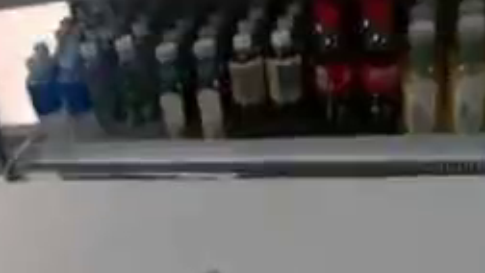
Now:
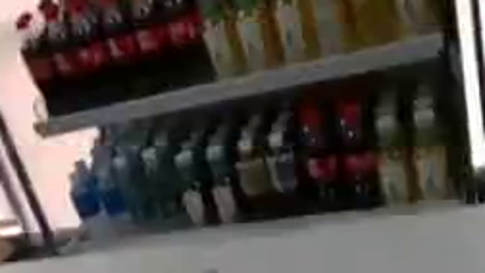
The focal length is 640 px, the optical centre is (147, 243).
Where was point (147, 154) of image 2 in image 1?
[121, 43]
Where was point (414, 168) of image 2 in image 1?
[449, 90]
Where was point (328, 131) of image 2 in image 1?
[347, 33]
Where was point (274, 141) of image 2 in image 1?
[278, 39]
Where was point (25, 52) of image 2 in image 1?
out of view
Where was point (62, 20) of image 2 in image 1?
out of view
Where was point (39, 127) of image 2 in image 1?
out of view
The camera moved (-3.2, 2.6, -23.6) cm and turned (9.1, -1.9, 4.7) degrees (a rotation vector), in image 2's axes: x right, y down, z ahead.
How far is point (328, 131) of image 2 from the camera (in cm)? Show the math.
In image 1: (347, 33)
Lens distortion: small
Without the rotation = (347, 33) rotated by (-9.1, 1.9, -4.7) degrees = (349, 123)
Disparity in x = 349 - 328 = 21 px
Pixels from centre = 349 - 147 = 202 px
Depth = (focal length * move right - pixels from centre * move ahead) / disparity = (640 * (-3.2) - 202 * (-23.6)) / 21 = (-2048 - (-4767.2)) / 21 = 2719.2 / 21 = 129.5 cm
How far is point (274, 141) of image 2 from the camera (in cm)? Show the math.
In image 1: (278, 39)
Lens distortion: small
Without the rotation = (278, 39) rotated by (-9.1, 1.9, -4.7) degrees = (282, 135)
Disparity in x = 282 - 274 = 8 px, too small to triangulate
Estimated depth ≈ 133.8 cm
